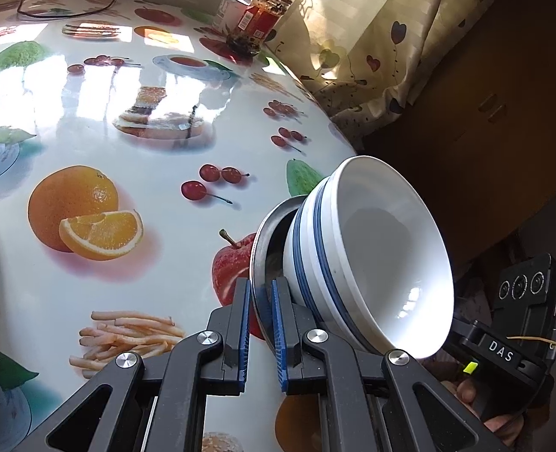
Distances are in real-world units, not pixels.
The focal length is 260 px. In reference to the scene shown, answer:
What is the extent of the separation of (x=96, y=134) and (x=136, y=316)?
144 mm

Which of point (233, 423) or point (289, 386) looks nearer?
point (289, 386)

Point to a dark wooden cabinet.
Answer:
(495,102)

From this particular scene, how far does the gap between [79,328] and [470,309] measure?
140.9 centimetres

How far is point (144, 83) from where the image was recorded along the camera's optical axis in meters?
0.220

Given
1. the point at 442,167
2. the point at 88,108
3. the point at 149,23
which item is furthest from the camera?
the point at 442,167

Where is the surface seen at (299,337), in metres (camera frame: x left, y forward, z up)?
(-0.008, 0.081, -0.036)

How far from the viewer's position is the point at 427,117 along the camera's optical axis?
0.847 m

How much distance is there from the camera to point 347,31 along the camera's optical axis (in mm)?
470

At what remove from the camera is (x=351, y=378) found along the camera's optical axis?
0.197ft

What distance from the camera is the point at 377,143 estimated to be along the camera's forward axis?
39.24 inches

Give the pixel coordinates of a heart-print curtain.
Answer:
(388,38)

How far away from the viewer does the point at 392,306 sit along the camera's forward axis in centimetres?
15.5

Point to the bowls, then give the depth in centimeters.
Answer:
[380, 257], 16.4 centimeters

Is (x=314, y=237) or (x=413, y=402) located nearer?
(x=413, y=402)

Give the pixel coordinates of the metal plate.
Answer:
(266, 231)

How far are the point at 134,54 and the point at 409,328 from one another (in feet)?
1.262

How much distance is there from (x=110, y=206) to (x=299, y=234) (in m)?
0.123

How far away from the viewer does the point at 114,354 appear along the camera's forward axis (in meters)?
0.107

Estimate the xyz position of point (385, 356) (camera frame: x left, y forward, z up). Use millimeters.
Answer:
(-34, 69, -40)

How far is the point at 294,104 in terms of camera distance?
1.238 feet
